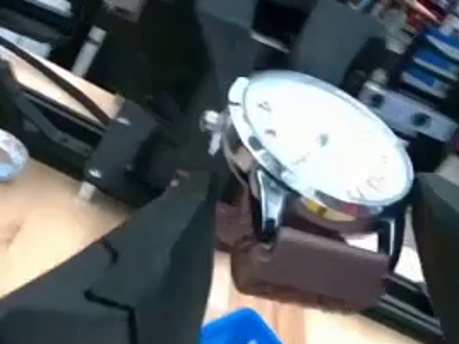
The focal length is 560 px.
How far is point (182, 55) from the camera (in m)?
0.170
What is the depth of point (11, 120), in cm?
47.3
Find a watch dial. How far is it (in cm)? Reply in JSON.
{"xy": [317, 130], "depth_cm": 10.1}
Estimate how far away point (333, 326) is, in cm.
52.1
